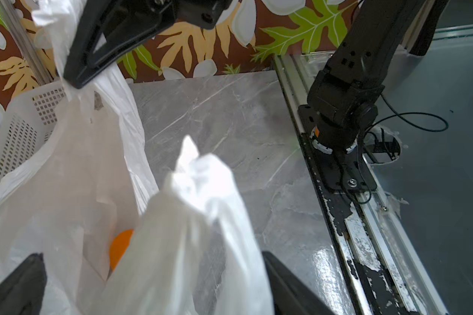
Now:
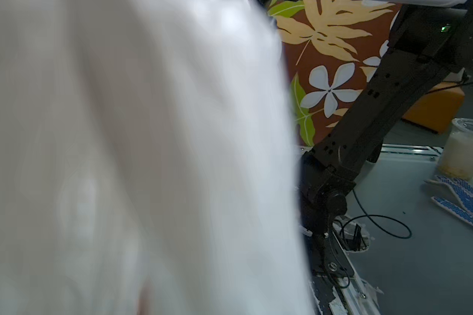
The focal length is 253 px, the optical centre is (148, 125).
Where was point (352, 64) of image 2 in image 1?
out of view
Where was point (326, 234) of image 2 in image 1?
[349, 149]
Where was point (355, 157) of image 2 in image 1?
[382, 61]
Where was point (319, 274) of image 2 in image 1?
[337, 191]
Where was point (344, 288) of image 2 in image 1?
[363, 203]
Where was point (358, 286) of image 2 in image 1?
[380, 199]
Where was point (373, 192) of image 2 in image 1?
[413, 91]
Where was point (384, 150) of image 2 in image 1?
[437, 37]
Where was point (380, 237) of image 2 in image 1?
[415, 143]
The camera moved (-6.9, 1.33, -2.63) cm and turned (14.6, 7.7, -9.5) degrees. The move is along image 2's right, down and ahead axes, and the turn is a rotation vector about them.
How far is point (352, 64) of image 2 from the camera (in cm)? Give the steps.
In image 1: out of view, so can't triangulate
Depth ≈ 63.6 cm
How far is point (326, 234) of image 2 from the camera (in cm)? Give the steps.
In image 1: (349, 149)
Lens distortion: small, but non-square pixels can throw off triangulation
Depth ≈ 49.1 cm
